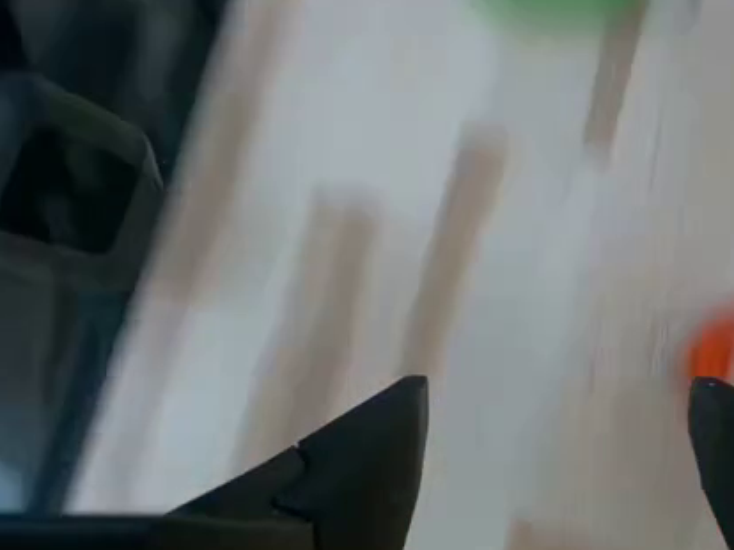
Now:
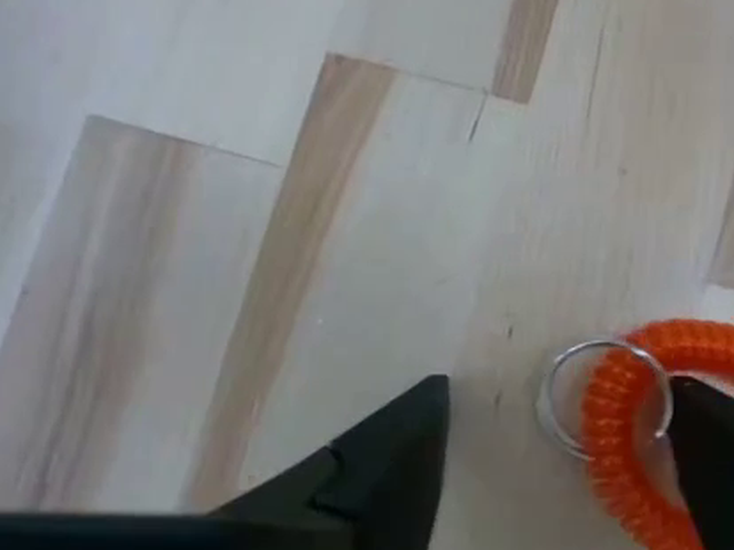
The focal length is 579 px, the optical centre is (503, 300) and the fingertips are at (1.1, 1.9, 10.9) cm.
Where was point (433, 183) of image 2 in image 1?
[539, 221]
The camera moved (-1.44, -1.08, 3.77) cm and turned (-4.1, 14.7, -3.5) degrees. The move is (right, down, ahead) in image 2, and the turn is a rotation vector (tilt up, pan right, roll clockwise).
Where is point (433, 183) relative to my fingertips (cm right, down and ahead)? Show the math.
Same point in image 1: (539, 221)
Lens distortion: small
With the camera's turn undone = (539, 221) rotated by (4.1, -14.7, 3.5) degrees = (395, 174)
Shift in x = 395 - 433 = -38 px
Pixels from centre = 395 - 503 = -108 px
Depth = (focal length * move right - pixels from centre * move ahead) / shift = (579 * (-1.44) - (-108) * 3.77) / (-38) = (-833.76 - (-407.16)) / (-38) = -426.6 / (-38) = 11.2 cm
Right of the camera = (x - centre x) * depth / focal length = (433 - 503) * 11.2 / 579 = -1.4 cm
Down from the camera = (y - centre y) * depth / focal length = (183 - 300) * 11.2 / 579 = -2.3 cm
Offset = (right, down, depth) - fingertips = (-1.4, -2.3, 11.2) - (1.1, 1.9, 10.9) = (-2.5, -4.2, 0.3) cm
Between the fingers? no
